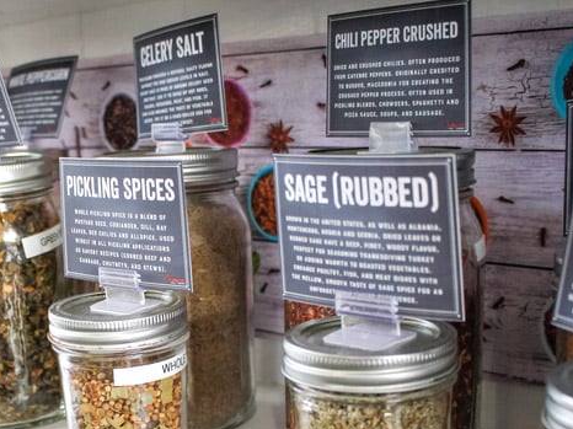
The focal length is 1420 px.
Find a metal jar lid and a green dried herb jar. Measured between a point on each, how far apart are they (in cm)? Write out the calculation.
Metal jar lid: pixel (370, 364), depth ≈ 71.4 cm
Green dried herb jar: pixel (217, 289), depth ≈ 88.3 cm
Gap across the image ≈ 7.5 cm
Depth gap = 88.3 - 71.4 = 16.9 cm
Total distance = sqrt(gap across the image^2 + depth gap^2) = sqrt(7.5^2 + 16.9^2) = 18.5 cm
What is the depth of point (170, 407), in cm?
82.1
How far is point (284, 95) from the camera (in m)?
0.963
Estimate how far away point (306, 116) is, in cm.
95.3
